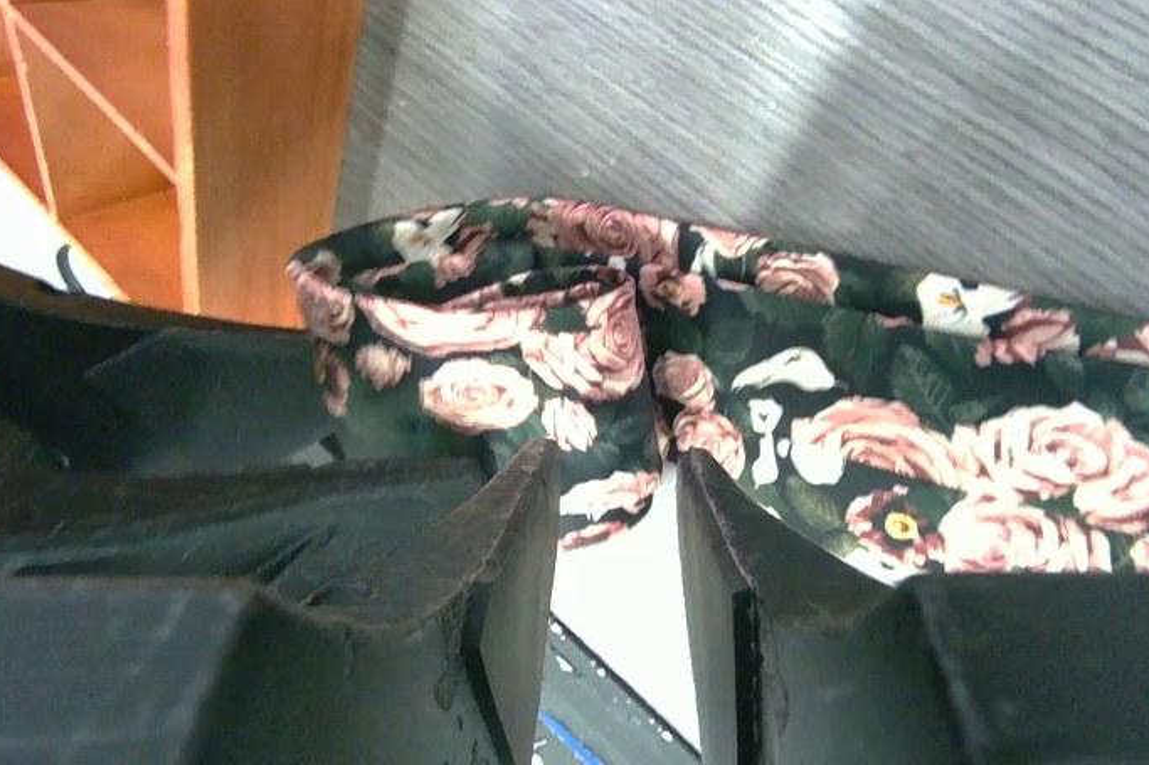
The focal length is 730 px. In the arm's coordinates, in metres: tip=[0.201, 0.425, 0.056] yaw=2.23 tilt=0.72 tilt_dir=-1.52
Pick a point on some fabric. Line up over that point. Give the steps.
Fabric: at (973, 427)
Spot straight below the gripper: (697, 393)
Gap right in the picture: about 0.060 m
Gap up in the picture: about 0.013 m (measured in the arm's xy plane; from this camera angle, the point appears below the landing spot)
Picture right, in the arm's axes = (cos(yaw), sin(yaw)) = (cos(2.23), sin(2.23)) = (-0.612, 0.790)
Picture up, in the arm's axes = (-sin(yaw), cos(yaw)) = (-0.790, -0.612)
Move = gap right * picture right + gap up * picture up = 0.060 * (-0.612, 0.790) + 0.013 * (-0.790, -0.612) = (-0.047, 0.039) m
Goal = tip + move = (0.201, 0.425) + (-0.047, 0.039) = (0.154, 0.464) m
Distance to move = sqrt((-0.047)^2 + 0.039^2) = 0.061 m
Lined up already (within 0.02 m)? 0.061 >= 0.02, so no
